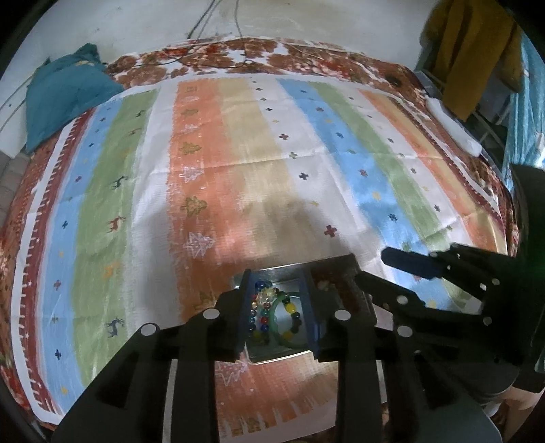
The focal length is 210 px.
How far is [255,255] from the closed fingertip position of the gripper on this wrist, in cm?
14.6

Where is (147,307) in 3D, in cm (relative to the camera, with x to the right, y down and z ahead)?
(-15.9, 10.2, 20.8)

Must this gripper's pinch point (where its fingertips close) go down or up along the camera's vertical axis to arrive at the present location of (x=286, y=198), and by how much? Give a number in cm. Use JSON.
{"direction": "up", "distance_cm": 7.7}

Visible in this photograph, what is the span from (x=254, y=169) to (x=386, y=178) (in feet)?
0.928

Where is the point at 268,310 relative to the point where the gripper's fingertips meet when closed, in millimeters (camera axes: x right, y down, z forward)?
(-8, 65, 99)

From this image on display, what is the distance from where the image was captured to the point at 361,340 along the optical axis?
62mm

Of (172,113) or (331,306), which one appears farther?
(172,113)

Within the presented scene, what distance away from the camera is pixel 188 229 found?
27.3 cm

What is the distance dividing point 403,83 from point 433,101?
19.0cm

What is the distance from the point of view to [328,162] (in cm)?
38.9

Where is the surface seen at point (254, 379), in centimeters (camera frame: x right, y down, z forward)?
(-2.5, 17.7, 19.2)

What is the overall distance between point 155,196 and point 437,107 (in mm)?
1238

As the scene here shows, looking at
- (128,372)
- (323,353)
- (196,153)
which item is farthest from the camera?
(196,153)

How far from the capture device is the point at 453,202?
423mm

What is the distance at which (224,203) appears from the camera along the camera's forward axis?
1.009 ft

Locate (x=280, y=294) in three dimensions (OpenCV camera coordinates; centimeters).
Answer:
(0.6, 8.6, 24.9)

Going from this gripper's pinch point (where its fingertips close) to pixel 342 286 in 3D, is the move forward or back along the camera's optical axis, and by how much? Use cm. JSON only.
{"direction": "forward", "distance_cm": 11.8}

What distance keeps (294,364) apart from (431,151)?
0.736m

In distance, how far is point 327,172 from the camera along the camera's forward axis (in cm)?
37.3

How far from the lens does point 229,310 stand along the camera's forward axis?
0.081 m

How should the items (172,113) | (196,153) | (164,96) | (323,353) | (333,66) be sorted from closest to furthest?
(323,353) → (196,153) → (172,113) → (164,96) → (333,66)

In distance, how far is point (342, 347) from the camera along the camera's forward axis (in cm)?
6.3

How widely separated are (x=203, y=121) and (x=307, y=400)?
20.47 inches

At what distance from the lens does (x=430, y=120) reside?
28.10 inches

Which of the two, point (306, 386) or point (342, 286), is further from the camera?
point (342, 286)

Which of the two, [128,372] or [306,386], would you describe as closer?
[128,372]

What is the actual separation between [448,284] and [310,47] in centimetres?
104.4
